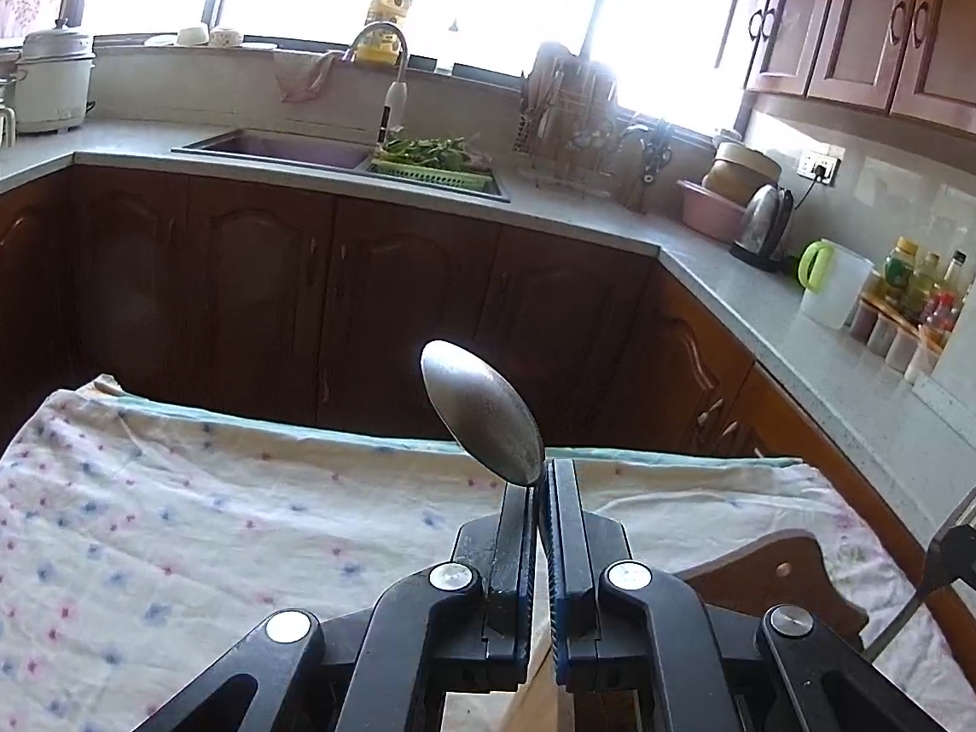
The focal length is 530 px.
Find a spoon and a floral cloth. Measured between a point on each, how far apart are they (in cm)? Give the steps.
Spoon: pixel (485, 414), depth ≈ 10.5 cm
Floral cloth: pixel (135, 533), depth ≈ 25.3 cm
Gap in the image plane ≈ 27.3 cm
Depth gap = 25.3 - 10.5 = 14.8 cm
Distance = √(gap in the image plane² + depth gap²) = √(27.3² + 14.8²) = 31.1 cm
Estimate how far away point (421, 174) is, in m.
1.12
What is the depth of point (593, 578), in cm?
7.8
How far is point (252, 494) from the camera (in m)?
0.33
